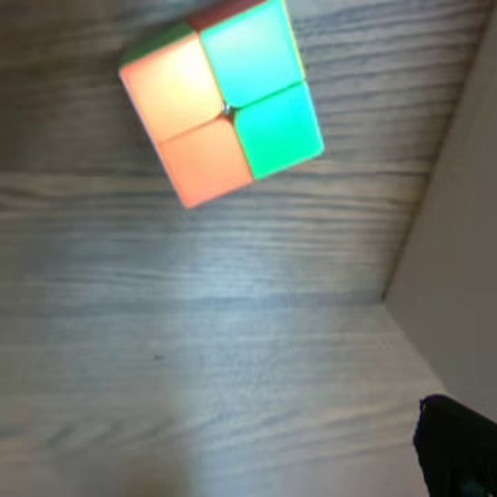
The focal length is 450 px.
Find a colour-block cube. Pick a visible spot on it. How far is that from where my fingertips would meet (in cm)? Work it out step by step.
Where the fingertips would meet: pixel (195, 408), depth ~ 9.5 cm
Colour-block cube: pixel (213, 76), depth ~ 13.4 cm
Ahead = object depth - fingertip depth = 13.4 - 9.5 = 3.9 cm
Right of the fingertips ~ 0.5 cm
Down from the fingertips ~ -8.5 cm
Straight-line distance = sqrt(ahead**2 + right**2 + down**2) = sqrt(3.9**2 + 0.5**2 + (-8.5)**2) = 9.4 cm
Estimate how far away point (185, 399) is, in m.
0.28
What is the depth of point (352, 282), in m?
0.24
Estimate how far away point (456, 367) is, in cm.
18.1
